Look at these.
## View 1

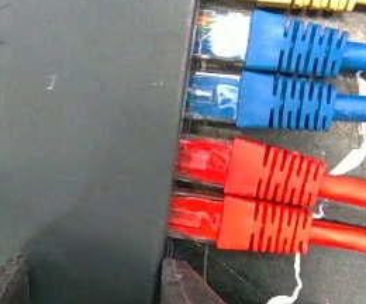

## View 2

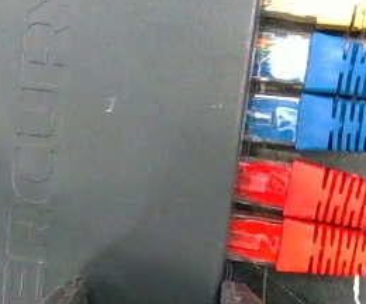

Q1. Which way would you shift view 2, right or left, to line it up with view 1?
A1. left

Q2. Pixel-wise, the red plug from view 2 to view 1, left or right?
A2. left

